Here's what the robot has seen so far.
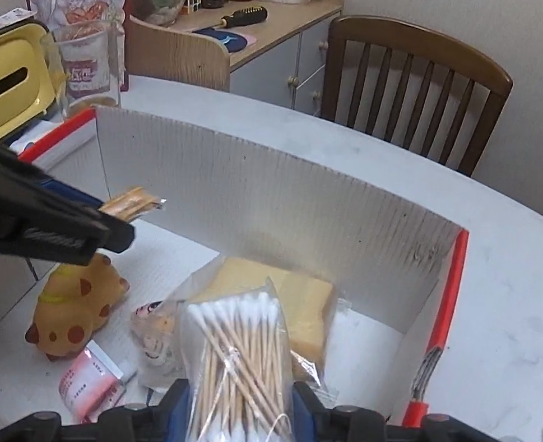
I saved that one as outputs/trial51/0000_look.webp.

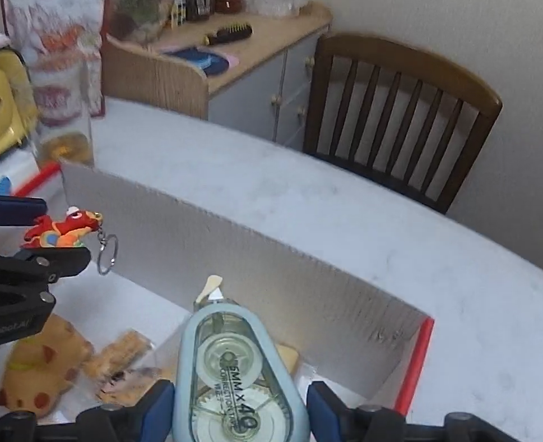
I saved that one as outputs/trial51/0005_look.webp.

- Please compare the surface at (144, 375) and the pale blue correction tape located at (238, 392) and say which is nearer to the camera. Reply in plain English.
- The pale blue correction tape located at (238, 392) is closer.
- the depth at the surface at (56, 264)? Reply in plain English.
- The camera is 197 millimeters from the surface at (56, 264).
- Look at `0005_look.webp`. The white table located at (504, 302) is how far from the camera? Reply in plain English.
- Its depth is about 374 millimeters.
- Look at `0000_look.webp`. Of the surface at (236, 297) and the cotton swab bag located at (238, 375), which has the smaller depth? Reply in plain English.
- The cotton swab bag located at (238, 375), by the look of it.
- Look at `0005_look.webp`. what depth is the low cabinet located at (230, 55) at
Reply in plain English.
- That's 668 millimeters.
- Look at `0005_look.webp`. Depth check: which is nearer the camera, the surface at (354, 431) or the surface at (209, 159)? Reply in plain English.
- It's the surface at (354, 431).
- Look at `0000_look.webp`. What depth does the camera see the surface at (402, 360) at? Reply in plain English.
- Maybe 234 millimeters.
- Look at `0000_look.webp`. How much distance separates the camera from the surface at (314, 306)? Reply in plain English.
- It's roughly 251 millimeters from the lens.
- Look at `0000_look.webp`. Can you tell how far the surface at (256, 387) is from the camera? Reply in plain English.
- Estimated at 130 millimeters.
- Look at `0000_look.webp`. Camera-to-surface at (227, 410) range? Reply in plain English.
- It's 123 millimeters away.
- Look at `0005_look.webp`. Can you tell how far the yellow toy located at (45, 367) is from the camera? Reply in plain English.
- Roughly 227 millimeters.
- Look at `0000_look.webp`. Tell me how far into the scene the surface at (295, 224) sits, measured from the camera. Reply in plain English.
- Somewhere near 281 millimeters.
